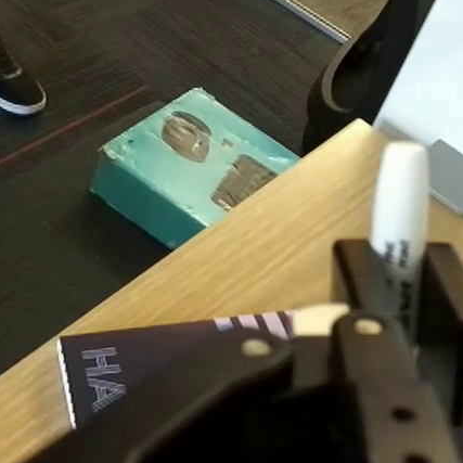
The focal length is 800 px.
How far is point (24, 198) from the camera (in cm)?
74.1
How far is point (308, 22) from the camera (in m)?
2.23
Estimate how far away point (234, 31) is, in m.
2.10
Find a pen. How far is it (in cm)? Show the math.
Position in the image: (400, 191)
Opposite edges: (369, 237), (426, 242)
Size in pixels = sqrt((426 - 369)^2 + (242 - 237)^2) = 57 px
Actual size: about 1.1 cm
Depth = focal length * actual size / size in pixels = 800 * 1.1 / 57 = 15.4 cm
